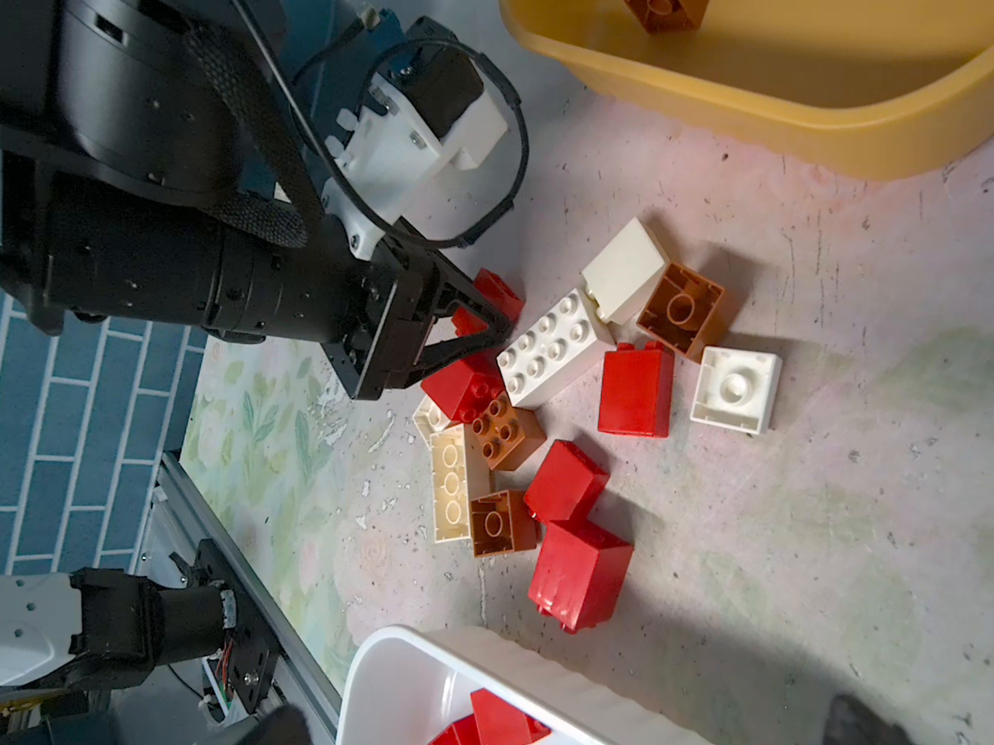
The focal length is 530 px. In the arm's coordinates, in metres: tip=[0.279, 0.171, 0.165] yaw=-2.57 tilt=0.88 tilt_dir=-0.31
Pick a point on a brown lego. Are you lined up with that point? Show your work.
Brown lego: pixel (681, 316)
Going straight down, the gripper lands at: (783, 609)
Error right in the picture: about -0.032 m
Error up in the picture: about 0.122 m
Picture right, in the arm's axes = (cos(yaw), sin(yaw)) = (cos(-2.57), sin(-2.57)) = (-0.841, -0.541)
Picture up, in the arm's axes = (-sin(yaw), cos(yaw)) = (0.541, -0.841)
Move = error right * picture right + error up * picture up = -0.032 * (-0.841, -0.541) + 0.122 * (0.541, -0.841) = (0.093, -0.085) m
Target = tip + move = (0.279, 0.171) + (0.093, -0.085) = (0.372, 0.086) m
Distance to move = sqrt(0.093^2 + (-0.085)^2) = 0.126 m
Lined up (within 0.02 m)? 0.126 >= 0.02, so no
